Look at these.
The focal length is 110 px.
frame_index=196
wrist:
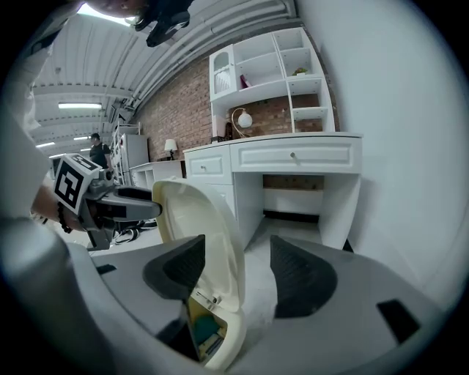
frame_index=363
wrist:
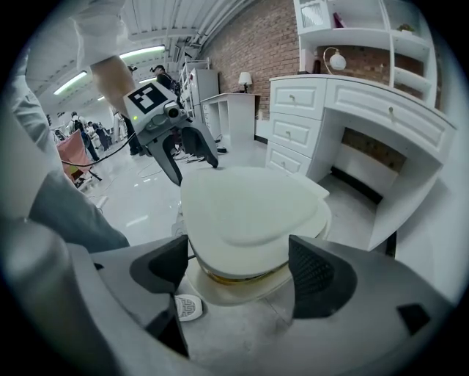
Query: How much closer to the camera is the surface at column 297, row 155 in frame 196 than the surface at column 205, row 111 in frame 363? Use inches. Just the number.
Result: 64.2
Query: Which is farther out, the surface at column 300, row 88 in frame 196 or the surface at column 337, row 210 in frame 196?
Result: surface at column 300, row 88 in frame 196
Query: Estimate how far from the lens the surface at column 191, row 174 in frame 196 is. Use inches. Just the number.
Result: 30.0
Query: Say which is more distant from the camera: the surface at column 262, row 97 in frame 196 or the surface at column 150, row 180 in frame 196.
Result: surface at column 150, row 180 in frame 196
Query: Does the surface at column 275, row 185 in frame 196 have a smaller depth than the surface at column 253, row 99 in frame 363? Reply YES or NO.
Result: YES
